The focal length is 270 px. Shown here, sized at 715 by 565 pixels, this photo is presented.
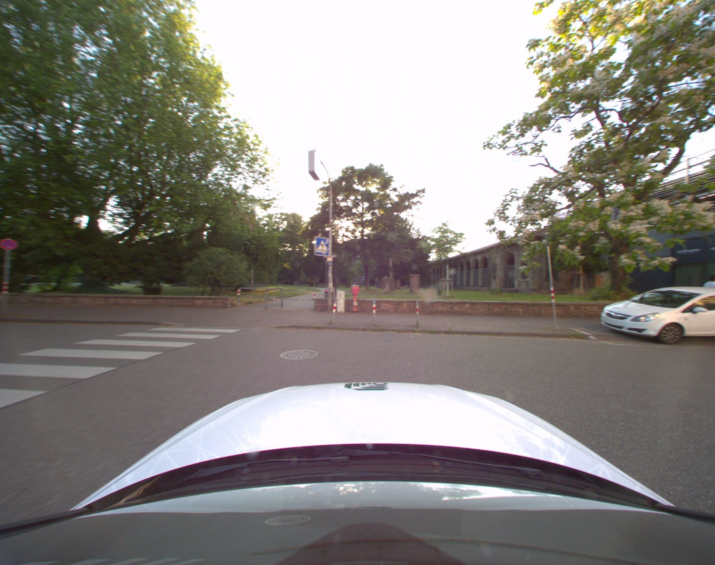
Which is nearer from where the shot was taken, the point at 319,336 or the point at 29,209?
the point at 319,336

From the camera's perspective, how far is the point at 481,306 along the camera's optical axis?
38.7ft

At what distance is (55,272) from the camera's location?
2621 cm

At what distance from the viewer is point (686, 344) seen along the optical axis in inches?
296

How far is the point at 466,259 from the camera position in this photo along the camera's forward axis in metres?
43.1

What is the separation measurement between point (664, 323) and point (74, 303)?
2463cm

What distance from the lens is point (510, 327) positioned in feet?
30.6

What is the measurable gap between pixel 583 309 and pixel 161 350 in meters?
14.9

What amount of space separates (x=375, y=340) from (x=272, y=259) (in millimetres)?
20030

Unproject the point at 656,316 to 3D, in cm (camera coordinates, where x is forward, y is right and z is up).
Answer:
(753, 829, -98)

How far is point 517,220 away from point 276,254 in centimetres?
2094

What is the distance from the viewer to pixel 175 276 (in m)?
16.0

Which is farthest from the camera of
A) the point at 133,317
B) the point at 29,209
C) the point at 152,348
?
the point at 29,209

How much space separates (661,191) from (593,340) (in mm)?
7579

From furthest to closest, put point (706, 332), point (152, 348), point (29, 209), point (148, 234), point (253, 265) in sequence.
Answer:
point (253, 265), point (148, 234), point (29, 209), point (706, 332), point (152, 348)

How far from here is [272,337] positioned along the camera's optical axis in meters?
7.60

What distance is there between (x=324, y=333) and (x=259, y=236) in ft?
64.3

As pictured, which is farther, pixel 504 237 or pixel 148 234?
pixel 148 234

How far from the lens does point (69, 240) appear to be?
56.4 feet

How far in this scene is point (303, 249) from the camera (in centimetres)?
7722

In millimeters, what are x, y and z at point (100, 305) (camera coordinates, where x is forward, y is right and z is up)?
(13965, -13676, -1251)

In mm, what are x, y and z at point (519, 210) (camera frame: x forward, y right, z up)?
(10218, 5976, 2640)
